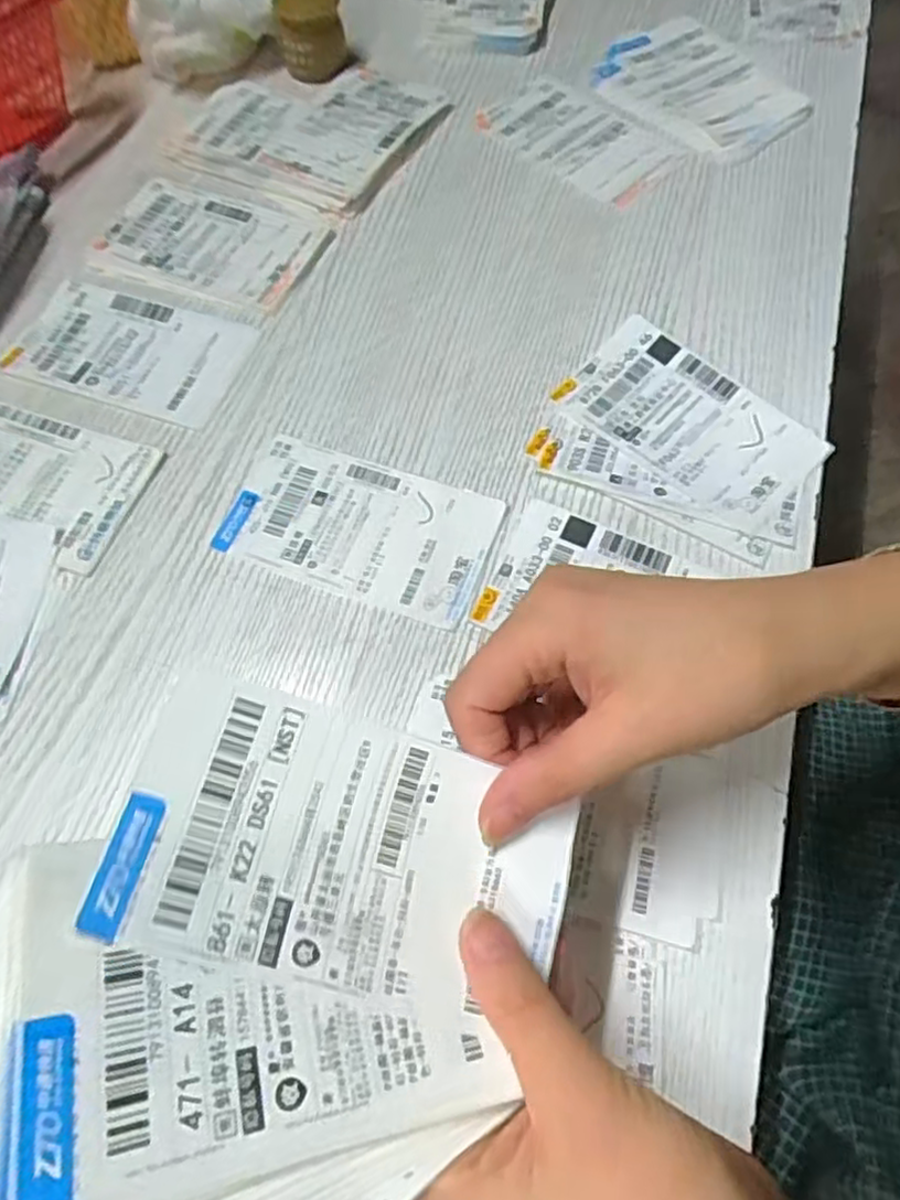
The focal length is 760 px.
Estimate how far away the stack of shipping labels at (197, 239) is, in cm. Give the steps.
Edge pixels: (115, 217), (304, 274)
Real span ≈ 12.1 cm
Span in pixels = sqrt((304 - 115)^2 + (274 - 217)^2) = 197 px
Depth = focal length * real span / span in pixels = 760 * 12.1 / 197 = 46.7 cm
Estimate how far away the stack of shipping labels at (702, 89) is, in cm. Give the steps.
Edge pixels: (616, 40), (773, 141)
Real span ≈ 12.9 cm
Span in pixels = sqrt((773 - 616)^2 + (141 - 40)^2) = 187 px
Depth = focal length * real span / span in pixels = 760 * 12.9 / 187 = 52.4 cm
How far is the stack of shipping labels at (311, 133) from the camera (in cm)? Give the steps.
Edge pixels: (173, 156), (451, 109)
Real span ≈ 18.9 cm
Span in pixels = sqrt((451 - 173)^2 + (156 - 109)^2) = 282 px
Depth = focal length * real span / span in pixels = 760 * 18.9 / 282 = 50.9 cm
